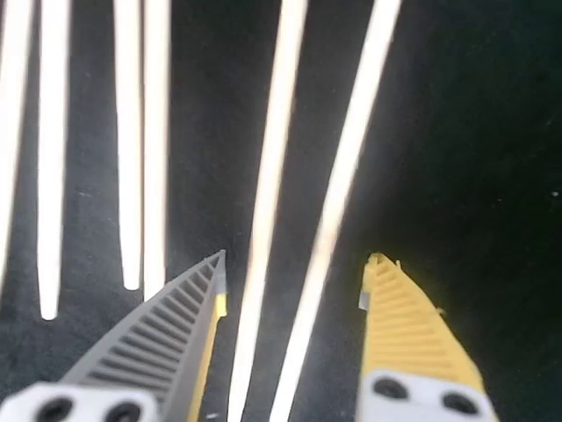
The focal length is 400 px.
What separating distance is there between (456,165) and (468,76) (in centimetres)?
2.4

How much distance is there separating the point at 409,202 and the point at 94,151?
0.096 metres

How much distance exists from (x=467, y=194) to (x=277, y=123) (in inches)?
2.31

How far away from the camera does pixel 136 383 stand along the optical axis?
0.255ft

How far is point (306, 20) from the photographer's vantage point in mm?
105

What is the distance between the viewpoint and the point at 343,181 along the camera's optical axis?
0.117m

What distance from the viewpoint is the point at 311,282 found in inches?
5.01

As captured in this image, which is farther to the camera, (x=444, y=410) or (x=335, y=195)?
(x=335, y=195)

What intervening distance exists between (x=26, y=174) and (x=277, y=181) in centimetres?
7.9

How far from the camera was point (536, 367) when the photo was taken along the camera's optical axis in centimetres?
13.0

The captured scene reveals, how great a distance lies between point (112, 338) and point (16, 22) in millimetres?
92

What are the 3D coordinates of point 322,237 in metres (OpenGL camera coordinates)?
(0.016, -0.010, -0.123)

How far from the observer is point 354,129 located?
0.369 feet

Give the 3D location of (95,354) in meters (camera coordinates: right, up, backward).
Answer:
(-0.036, -0.031, -0.083)

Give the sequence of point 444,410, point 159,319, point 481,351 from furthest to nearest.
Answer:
point 481,351 → point 159,319 → point 444,410

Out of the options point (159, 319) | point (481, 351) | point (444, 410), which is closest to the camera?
point (444, 410)

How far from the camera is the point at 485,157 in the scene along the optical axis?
0.112 metres

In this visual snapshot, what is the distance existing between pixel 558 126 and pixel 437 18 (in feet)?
0.145

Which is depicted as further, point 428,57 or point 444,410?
point 428,57

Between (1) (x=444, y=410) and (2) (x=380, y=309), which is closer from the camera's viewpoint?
(1) (x=444, y=410)

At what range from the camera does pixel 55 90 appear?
0.383 feet

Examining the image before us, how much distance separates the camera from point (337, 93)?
0.110 m

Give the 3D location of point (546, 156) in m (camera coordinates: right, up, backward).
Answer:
(0.076, 0.013, -0.111)
